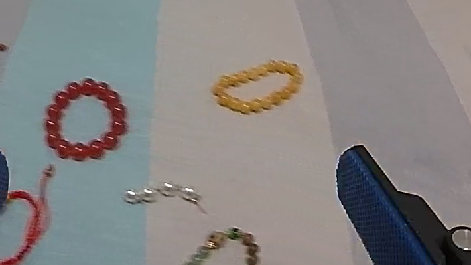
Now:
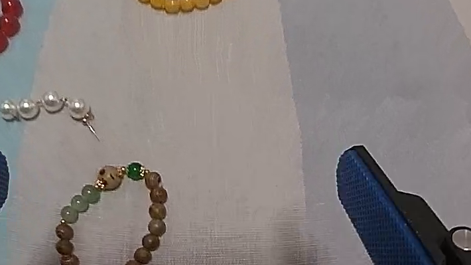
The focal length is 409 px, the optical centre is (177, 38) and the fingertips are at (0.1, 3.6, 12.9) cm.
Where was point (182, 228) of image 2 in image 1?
out of view
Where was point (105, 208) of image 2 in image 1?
[215, 261]
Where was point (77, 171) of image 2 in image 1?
[192, 237]
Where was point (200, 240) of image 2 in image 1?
out of view
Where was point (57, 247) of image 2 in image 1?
out of view
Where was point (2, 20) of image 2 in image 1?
[114, 122]
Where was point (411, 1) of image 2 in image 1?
[423, 88]
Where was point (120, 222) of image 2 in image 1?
out of view
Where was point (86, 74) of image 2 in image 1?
[189, 165]
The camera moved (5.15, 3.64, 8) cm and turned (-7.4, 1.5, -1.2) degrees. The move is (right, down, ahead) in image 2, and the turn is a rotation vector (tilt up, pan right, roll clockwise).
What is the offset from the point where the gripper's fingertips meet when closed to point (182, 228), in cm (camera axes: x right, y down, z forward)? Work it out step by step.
In image 1: out of view, so can't triangulate
Estimated depth: about 18.0 cm
Right of the camera: about 0.2 cm
Down from the camera: about 9.0 cm
From the fingertips = (right, down, depth) - fingertips = (0.2, 9.0, 18.0) - (0.1, 3.6, 12.9) = (0.1, 5.4, 5.1) cm
Would closing now pinch that exact spot? no
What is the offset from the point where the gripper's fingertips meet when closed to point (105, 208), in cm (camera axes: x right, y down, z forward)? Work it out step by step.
In image 1: (215, 261)
Lens distortion: too large to triangulate
Estimated depth: about 18.5 cm
Right of the camera: about -3.5 cm
Down from the camera: about 8.3 cm
From the fingertips = (right, down, depth) - fingertips = (-3.5, 8.3, 18.5) - (0.1, 3.6, 12.9) = (-3.6, 4.7, 5.6) cm
Would closing now pinch that exact spot? no
